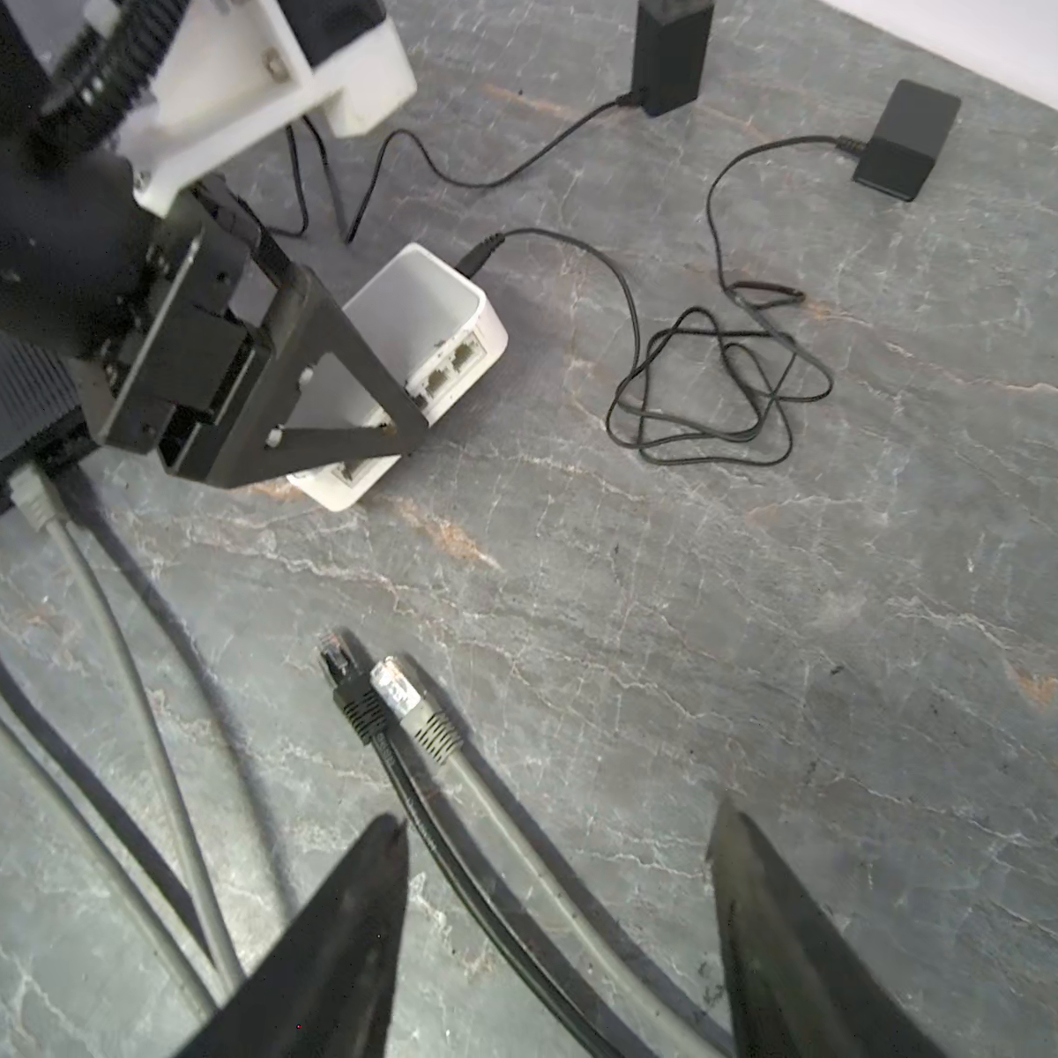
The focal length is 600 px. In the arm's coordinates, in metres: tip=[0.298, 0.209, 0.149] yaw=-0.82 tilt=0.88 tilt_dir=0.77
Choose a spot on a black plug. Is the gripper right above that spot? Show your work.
Black plug: at (346, 682)
Spot straight below the gripper: (561, 812)
Error right in the image: about -0.082 m
Error up in the image: about 0.042 m
Image right, in the arm's axes = (cos(yaw), sin(yaw)) = (cos(-0.82), sin(-0.82)) = (0.682, -0.731)
Image up, in the arm's axes = (-sin(yaw), cos(yaw)) = (0.731, 0.682)
Move = error right * image right + error up * image up = -0.082 * (0.682, -0.731) + 0.042 * (0.731, 0.682) = (-0.025, 0.089) m
New position = tip + move = (0.298, 0.209) + (-0.025, 0.089) = (0.273, 0.298) m
Length of the move = sqrt((-0.025)^2 + 0.089^2) = 0.092 m
Lined up (within 0.02 m)? 0.092 >= 0.02, so no
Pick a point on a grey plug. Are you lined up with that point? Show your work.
Grey plug: at (402, 697)
Spot straight below the gripper: (561, 812)
Error right in the image: about -0.061 m
Error up in the image: about 0.038 m
Image right, in the arm's axes = (cos(yaw), sin(yaw)) = (cos(-0.82), sin(-0.82)) = (0.682, -0.731)
Image up, in the arm's axes = (-sin(yaw), cos(yaw)) = (0.731, 0.682)
Move = error right * image right + error up * image up = -0.061 * (0.682, -0.731) + 0.038 * (0.731, 0.682) = (-0.014, 0.071) m
New position = tip + move = (0.298, 0.209) + (-0.014, 0.071) = (0.284, 0.280) m
Length of the move = sqrt((-0.014)^2 + 0.071^2) = 0.072 m
Lined up (within 0.02 m)? 0.072 >= 0.02, so no
